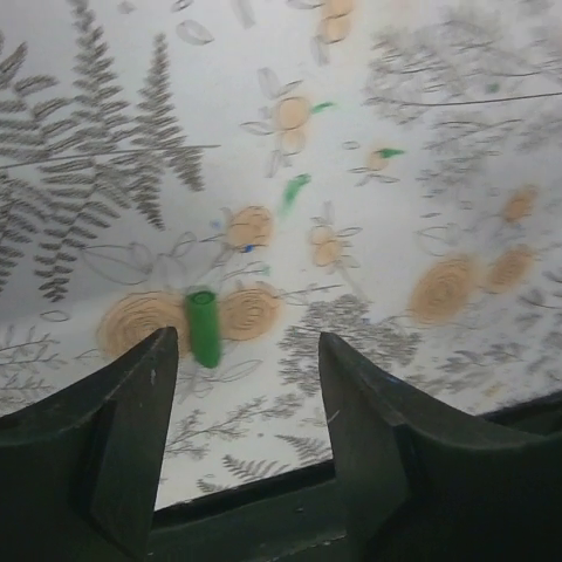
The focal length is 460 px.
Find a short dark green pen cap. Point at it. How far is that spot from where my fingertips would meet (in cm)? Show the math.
Where the fingertips would meet: at (246, 340), depth ~ 14.9 cm
Short dark green pen cap: at (201, 328), depth ~ 18.3 cm
Ahead = object depth - fingertip depth = 18.3 - 14.9 = 3.4 cm
Right of the fingertips ~ -1.8 cm
Down from the fingertips ~ -0.1 cm
Straight-line distance = sqrt(ahead**2 + right**2 + down**2) = sqrt(3.4**2 + (-1.8)**2 + (-0.1)**2) = 3.8 cm
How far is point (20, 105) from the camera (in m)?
0.129
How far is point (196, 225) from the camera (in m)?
0.166
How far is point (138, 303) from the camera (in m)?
0.174
